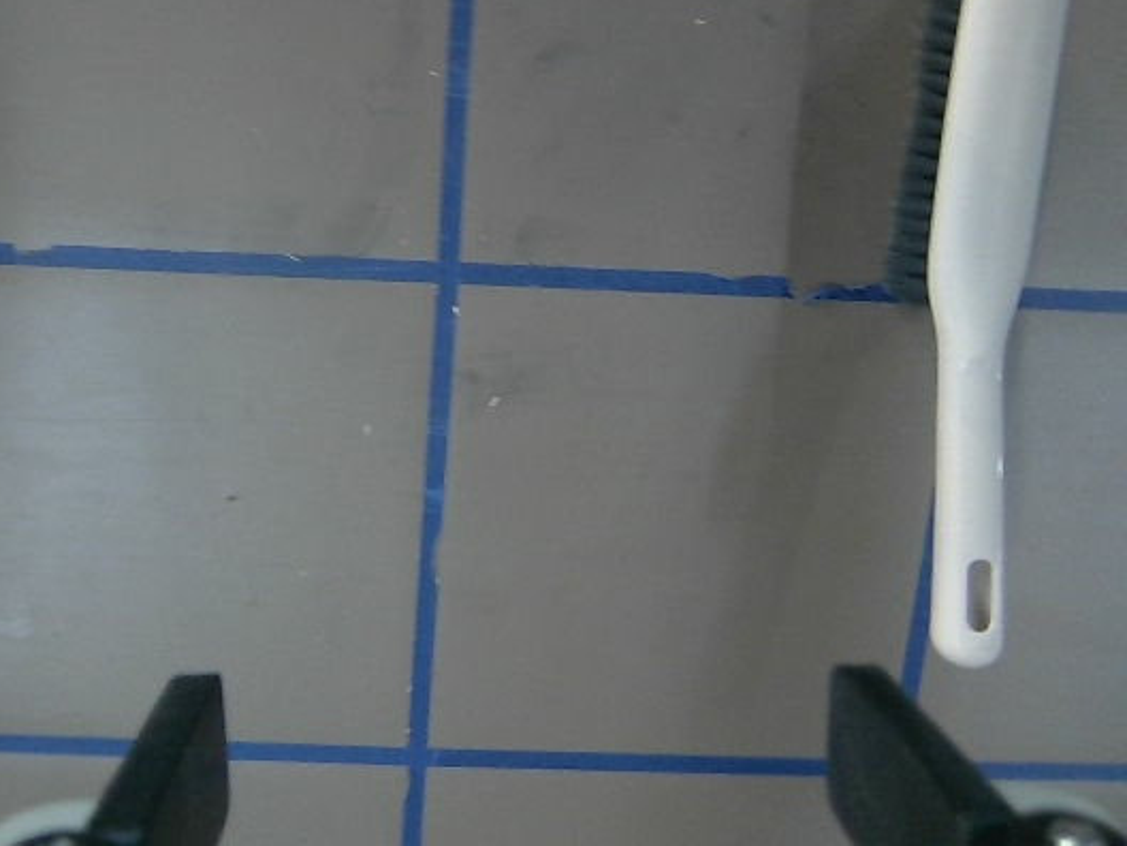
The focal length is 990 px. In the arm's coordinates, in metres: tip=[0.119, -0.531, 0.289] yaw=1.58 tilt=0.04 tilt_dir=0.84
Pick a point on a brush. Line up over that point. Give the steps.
Brush: pixel (995, 24)
Going straight down, the gripper lands at: (461, 382)
Gap right in the image ~ 0.202 m
Gap up in the image ~ 0.142 m
Image right, in the arm's axes = (cos(yaw), sin(yaw)) = (cos(1.58), sin(1.58)) = (-0.009, 1.000)
Image up, in the arm's axes = (-sin(yaw), cos(yaw)) = (-1.000, -0.009)
Move = gap right * image right + gap up * image up = 0.202 * (-0.009, 1.000) + 0.142 * (-1.000, -0.009) = (-0.144, 0.201) m
Goal = tip + move = (0.119, -0.531) + (-0.144, 0.201) = (-0.025, -0.330) m
Length of the move = sqrt((-0.144)**2 + 0.201**2) = 0.247 m
Lined up already (within 0.02 m)? 0.247 >= 0.02, so no
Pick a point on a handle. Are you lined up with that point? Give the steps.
Handle: pixel (967, 524)
Going straight down, the gripper lands at: (461, 382)
Gap right in the image ~ 0.194 m
Gap up in the image ~ -0.049 m
Image right, in the arm's axes = (cos(yaw), sin(yaw)) = (cos(1.58), sin(1.58)) = (-0.009, 1.000)
Image up, in the arm's axes = (-sin(yaw), cos(yaw)) = (-1.000, -0.009)
Move = gap right * image right + gap up * image up = 0.194 * (-0.009, 1.000) + (-0.049) * (-1.000, -0.009) = (0.047, 0.194) m
Goal = tip + move = (0.119, -0.531) + (0.047, 0.194) = (0.166, -0.337) m
Length of the move = sqrt(0.047**2 + 0.194**2) = 0.200 m
Lined up (within 0.02 m)? 0.200 >= 0.02, so no
